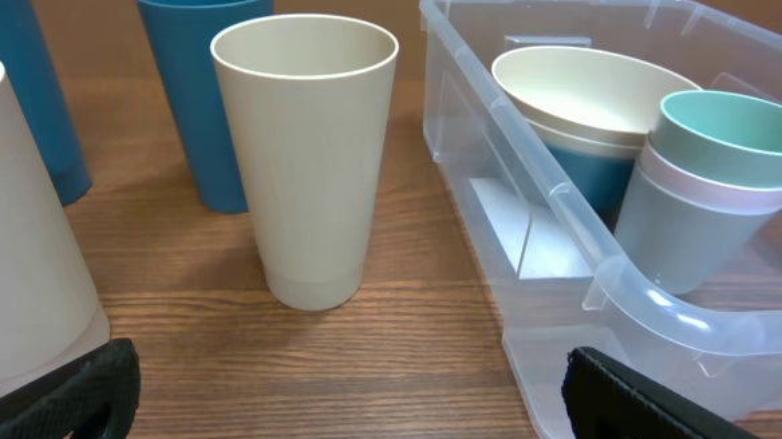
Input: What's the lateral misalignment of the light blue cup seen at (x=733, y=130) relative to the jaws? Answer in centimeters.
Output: 23.1 centimeters right
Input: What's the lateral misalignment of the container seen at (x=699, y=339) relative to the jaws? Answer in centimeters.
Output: 10.5 centimeters right
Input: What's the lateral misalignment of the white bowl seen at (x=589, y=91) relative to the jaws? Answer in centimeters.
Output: 22.6 centimeters right
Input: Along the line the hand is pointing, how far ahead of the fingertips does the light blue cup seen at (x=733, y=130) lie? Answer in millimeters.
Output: 187 millimeters
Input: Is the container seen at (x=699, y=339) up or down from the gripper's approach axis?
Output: down
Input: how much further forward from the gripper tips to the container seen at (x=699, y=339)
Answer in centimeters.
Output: 2.9 centimeters
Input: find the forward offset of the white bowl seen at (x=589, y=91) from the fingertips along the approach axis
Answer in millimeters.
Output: 354 millimeters
